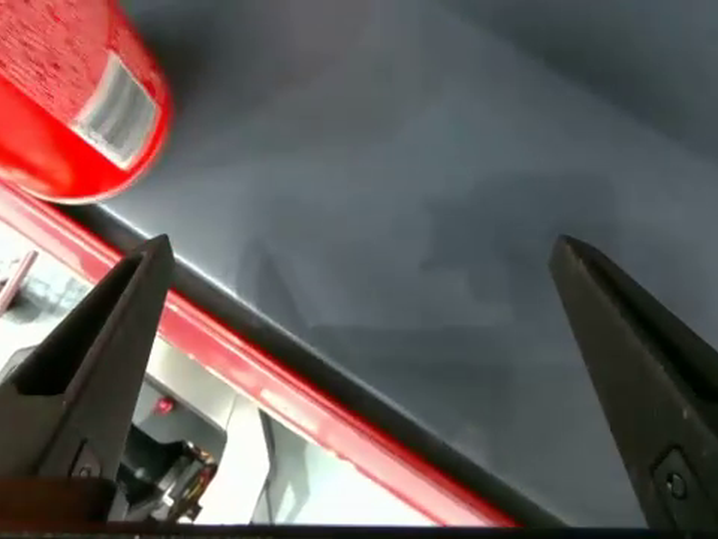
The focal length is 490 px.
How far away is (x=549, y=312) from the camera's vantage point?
0.570 feet

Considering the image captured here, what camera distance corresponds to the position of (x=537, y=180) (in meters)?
0.182

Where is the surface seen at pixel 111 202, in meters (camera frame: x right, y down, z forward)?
(-0.088, -0.024, 0.170)

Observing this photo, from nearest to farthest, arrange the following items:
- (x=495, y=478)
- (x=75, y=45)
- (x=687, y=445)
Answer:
(x=687, y=445) < (x=75, y=45) < (x=495, y=478)

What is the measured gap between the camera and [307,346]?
6.55 inches

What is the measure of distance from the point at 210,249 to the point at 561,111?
0.448 feet

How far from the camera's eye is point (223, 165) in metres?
0.175

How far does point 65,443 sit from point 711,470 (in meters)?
0.096

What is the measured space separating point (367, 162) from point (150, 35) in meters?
0.096

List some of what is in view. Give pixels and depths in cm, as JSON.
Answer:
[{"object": "grey shelf", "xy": [488, 148], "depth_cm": 18.2}, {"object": "red can", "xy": [26, 105], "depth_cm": 11.5}]

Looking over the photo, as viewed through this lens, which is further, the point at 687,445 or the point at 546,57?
the point at 546,57

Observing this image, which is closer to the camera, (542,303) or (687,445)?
(687,445)

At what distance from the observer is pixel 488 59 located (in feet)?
0.617

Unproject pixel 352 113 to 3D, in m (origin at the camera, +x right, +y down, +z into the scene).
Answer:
(-0.002, -0.057, 0.181)

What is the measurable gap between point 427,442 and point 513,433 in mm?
28

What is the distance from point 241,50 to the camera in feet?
0.599

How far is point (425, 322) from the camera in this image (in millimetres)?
170

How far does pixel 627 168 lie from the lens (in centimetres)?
18.4
